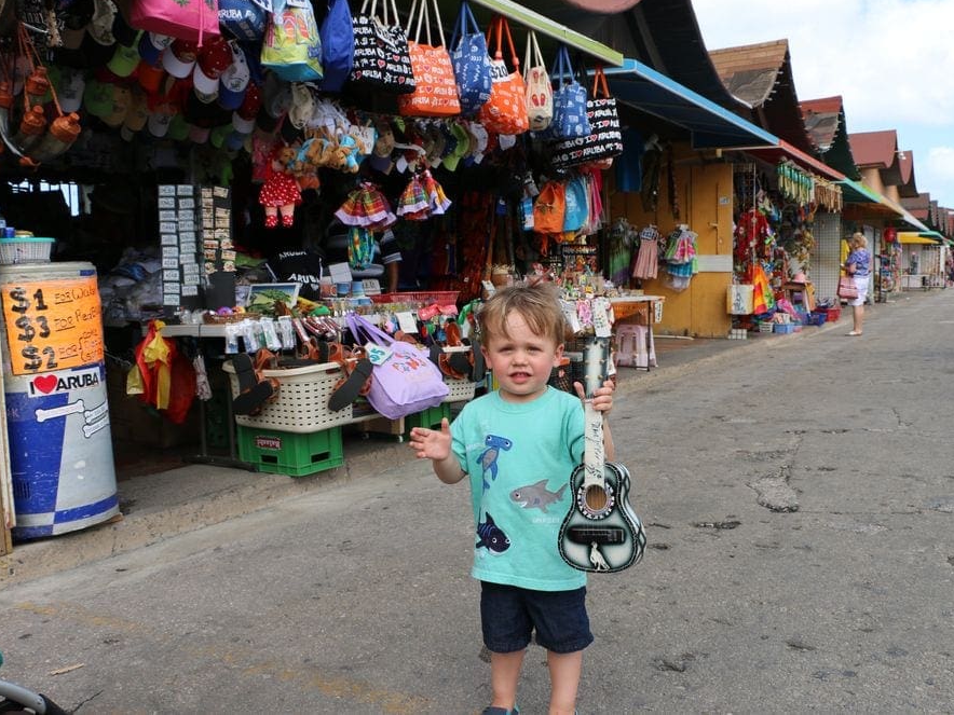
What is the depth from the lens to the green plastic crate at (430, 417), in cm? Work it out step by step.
Opposite edges: (406, 431), (456, 412)
True size parallel to the image plane: about 40.7 cm
Apparent size = sqrt((456 - 406)^2 + (431 - 412)^2) = 53 px
Focal length: about 860 px
Depth = focal length * true size / apparent size = 860 * 40.7 / 53 = 660.4 cm
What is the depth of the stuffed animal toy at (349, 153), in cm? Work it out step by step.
Opposite edges: (348, 134), (354, 173)
True size parallel to the image plane: about 27.8 cm
Apparent size = sqrt((354 - 348)^2 + (173 - 134)^2) = 39 px
Depth = focal length * true size / apparent size = 860 * 27.8 / 39 = 613.0 cm
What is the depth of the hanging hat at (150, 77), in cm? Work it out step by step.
Opposite edges: (135, 72), (162, 84)
True size parallel to the image plane: about 17.9 cm
Apparent size = sqrt((162 - 135)^2 + (84 - 72)^2) = 30 px
Depth = focal length * true size / apparent size = 860 * 17.9 / 30 = 513.1 cm
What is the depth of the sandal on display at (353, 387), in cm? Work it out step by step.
Opposite edges: (371, 362), (331, 411)
True size parallel to the image plane: about 39.5 cm
Apparent size = sqrt((371 - 331)^2 + (411 - 362)^2) = 63 px
Depth = focal length * true size / apparent size = 860 * 39.5 / 63 = 539.2 cm
